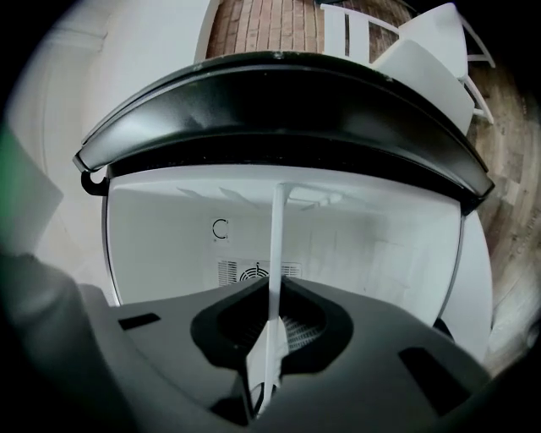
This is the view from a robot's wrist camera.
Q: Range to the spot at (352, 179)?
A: approx. 8.5 centimetres
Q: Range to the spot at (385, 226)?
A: approx. 19.9 centimetres
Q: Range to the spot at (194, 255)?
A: approx. 27.5 centimetres
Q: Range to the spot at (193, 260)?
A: approx. 27.4 centimetres
